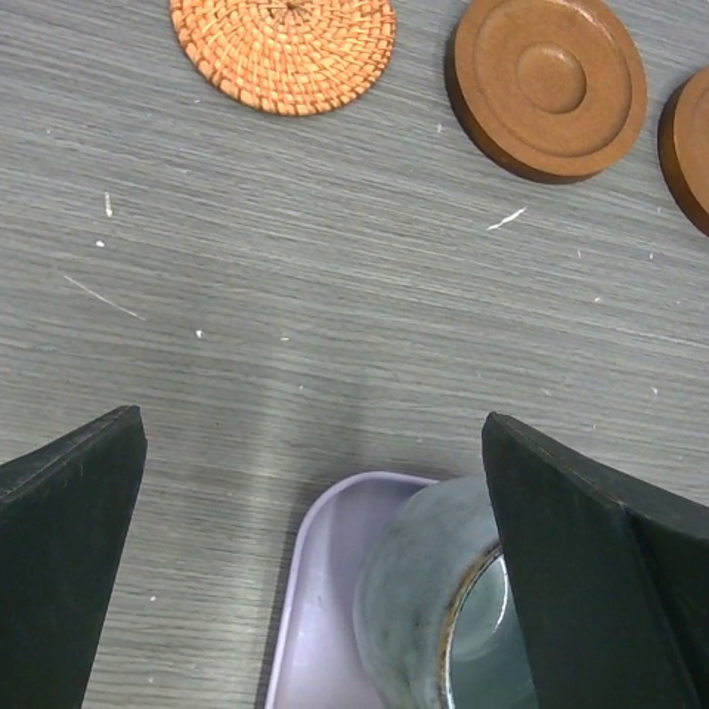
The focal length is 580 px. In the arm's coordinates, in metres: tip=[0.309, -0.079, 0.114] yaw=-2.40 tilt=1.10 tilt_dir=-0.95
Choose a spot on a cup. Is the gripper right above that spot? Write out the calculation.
Cup: at (440, 643)
Where the gripper would land: (261, 443)
Error right in the picture ≈ 0.040 m
Error up in the picture ≈ -0.058 m
Picture right, in the arm's axes = (cos(yaw), sin(yaw)) = (cos(-2.40), sin(-2.40)) = (-0.737, -0.675)
Picture up, in the arm's axes = (-sin(yaw), cos(yaw)) = (0.675, -0.737)
Move = error right × picture right + error up × picture up = 0.040 × (-0.737, -0.675) + (-0.058) × (0.675, -0.737) = (-0.069, 0.016) m
New position = tip + move = (0.309, -0.079) + (-0.069, 0.016) = (0.240, -0.063) m
Distance to move = √((-0.069)² + 0.016²) = 0.071 m
Lined up (within 0.02 m)? 0.071 ≥ 0.02, so no
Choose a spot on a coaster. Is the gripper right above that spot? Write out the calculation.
Coaster: at (293, 58)
Where the gripper would land: (261, 443)
Error right in the picture ≈ 0.008 m
Error up in the picture ≈ 0.176 m
Picture right, in the arm's axes = (cos(yaw), sin(yaw)) = (cos(-2.40), sin(-2.40)) = (-0.737, -0.675)
Picture up, in the arm's axes = (-sin(yaw), cos(yaw)) = (0.675, -0.737)
Move = error right × picture right + error up × picture up = 0.008 × (-0.737, -0.675) + 0.176 × (0.675, -0.737) = (0.113, -0.135) m
New position = tip + move = (0.309, -0.079) + (0.113, -0.135) = (0.422, -0.214) m
Distance to move = √(0.113² + (-0.135)²) = 0.176 m
Lined up (within 0.02 m)? 0.176 ≥ 0.02, so no
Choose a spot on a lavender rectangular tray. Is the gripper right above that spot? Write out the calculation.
Lavender rectangular tray: at (315, 671)
Where the gripper would land: (261, 443)
Error right in the picture ≈ 0.025 m
Error up in the picture ≈ -0.091 m
Picture right, in the arm's axes = (cos(yaw), sin(yaw)) = (cos(-2.40), sin(-2.40)) = (-0.737, -0.675)
Picture up, in the arm's axes = (-sin(yaw), cos(yaw)) = (0.675, -0.737)
Move = error right × picture right + error up × picture up = 0.025 × (-0.737, -0.675) + (-0.091) × (0.675, -0.737) = (-0.080, 0.050) m
New position = tip + move = (0.309, -0.079) + (-0.080, 0.050) = (0.229, -0.029) m
Distance to move = √((-0.080)² + 0.050²) = 0.094 m
Lined up (within 0.02 m)? 0.094 ≥ 0.02, so no
